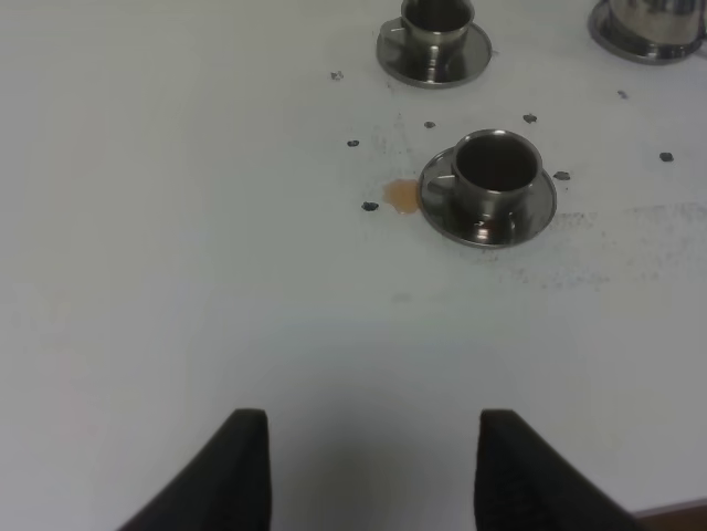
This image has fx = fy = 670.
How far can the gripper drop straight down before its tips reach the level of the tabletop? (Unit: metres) about 0.227 meters
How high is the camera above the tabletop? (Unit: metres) about 0.346 meters
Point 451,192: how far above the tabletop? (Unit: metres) about 0.016 meters
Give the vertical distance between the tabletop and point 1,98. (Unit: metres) about 0.000 meters
